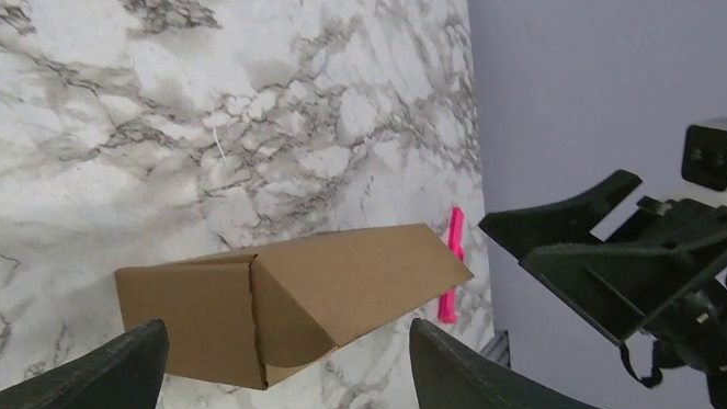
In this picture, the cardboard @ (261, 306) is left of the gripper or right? Hmm, left.
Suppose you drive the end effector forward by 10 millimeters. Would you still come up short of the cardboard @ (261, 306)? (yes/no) yes
